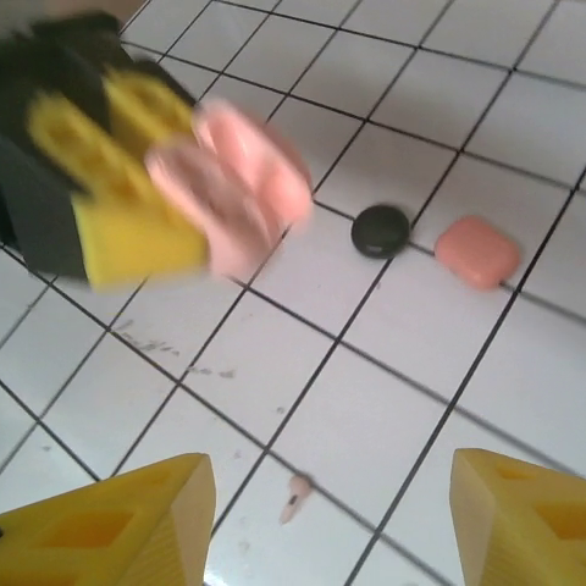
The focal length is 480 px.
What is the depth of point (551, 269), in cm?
36.2
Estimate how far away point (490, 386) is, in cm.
34.1
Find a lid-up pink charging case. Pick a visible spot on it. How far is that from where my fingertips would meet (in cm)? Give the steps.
Where the fingertips would meet: at (331, 476), depth ≈ 9.3 cm
Lid-up pink charging case: at (238, 183), depth ≈ 15.5 cm
Ahead = object depth − fingertip depth = 15.5 − 9.3 = 6.2 cm
Right of the fingertips ≈ -2.8 cm
Down from the fingertips ≈ -7.1 cm
Straight-line distance = √(ahead² + right² + down²) = √(6.2² + (-2.8)² + (-7.1)²) = 9.8 cm
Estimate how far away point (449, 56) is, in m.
0.472
